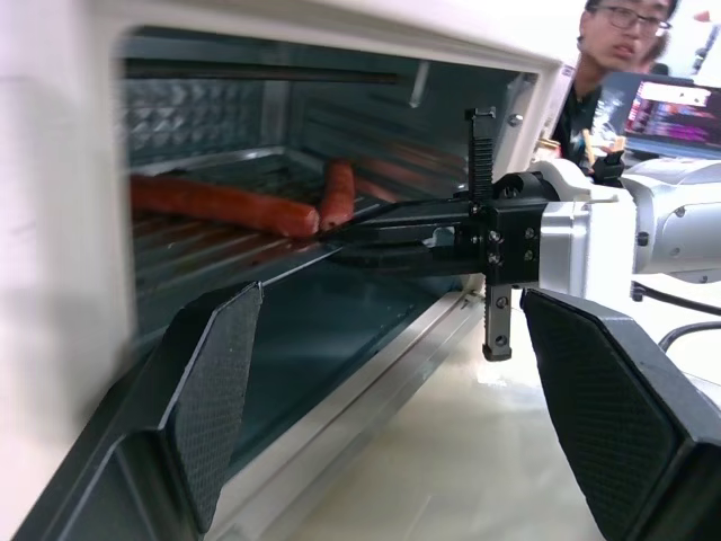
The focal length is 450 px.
(1) What's the z-distance of the silvery sausage tray at pixel [213, 257] from the camera? [metres] A rough figure will do. Just the number.
Solution: 0.27
(2) What's the depth of the point at [404, 228] in this frame? [metres] A rough figure will do. Just the number.
Solution: 0.22
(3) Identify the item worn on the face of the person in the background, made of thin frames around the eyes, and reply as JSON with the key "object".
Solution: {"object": "glasses"}
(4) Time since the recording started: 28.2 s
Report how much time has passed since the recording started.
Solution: 28.2 seconds have passed since the recording started.
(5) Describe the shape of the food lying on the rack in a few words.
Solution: Long, rounded cylinders
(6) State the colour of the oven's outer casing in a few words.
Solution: White or off-white
(7) Please determine how far apart the silvery sausage tray at pixel [213, 257] and the point at [94, 319] are. [metres] A rough figure will do. Just the number.
Solution: 0.19
